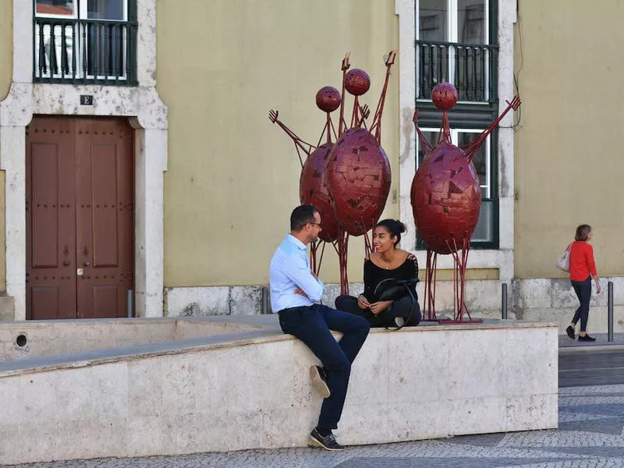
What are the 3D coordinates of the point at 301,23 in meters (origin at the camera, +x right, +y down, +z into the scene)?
(-0.16, -3.18, 19.44)

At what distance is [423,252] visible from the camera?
20.4 m

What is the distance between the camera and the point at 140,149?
18.5 metres

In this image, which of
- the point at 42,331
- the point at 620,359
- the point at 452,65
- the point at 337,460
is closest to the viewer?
the point at 337,460

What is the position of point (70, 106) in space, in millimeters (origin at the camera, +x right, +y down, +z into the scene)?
(-3359, -1775, 17891)

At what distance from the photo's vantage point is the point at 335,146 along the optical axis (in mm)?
11484

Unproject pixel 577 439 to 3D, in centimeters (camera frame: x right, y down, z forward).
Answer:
(204, 158, 988)

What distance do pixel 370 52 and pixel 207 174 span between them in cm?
339

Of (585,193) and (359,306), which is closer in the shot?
(359,306)

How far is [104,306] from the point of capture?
18422mm

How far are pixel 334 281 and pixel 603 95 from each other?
240 inches

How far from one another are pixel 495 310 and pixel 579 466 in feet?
40.1

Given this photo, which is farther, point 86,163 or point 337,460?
point 86,163

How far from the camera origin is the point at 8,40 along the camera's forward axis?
17.6 m

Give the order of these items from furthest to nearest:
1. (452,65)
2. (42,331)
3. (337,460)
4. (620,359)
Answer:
1. (452,65)
2. (620,359)
3. (42,331)
4. (337,460)

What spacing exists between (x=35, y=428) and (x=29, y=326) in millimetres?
3467

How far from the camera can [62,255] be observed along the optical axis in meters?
18.1

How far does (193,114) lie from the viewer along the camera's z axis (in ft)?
61.3

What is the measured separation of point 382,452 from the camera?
30.8ft

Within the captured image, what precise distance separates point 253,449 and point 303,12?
446 inches

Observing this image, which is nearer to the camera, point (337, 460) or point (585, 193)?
point (337, 460)

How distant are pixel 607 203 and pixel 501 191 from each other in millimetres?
2130

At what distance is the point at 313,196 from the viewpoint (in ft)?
40.8
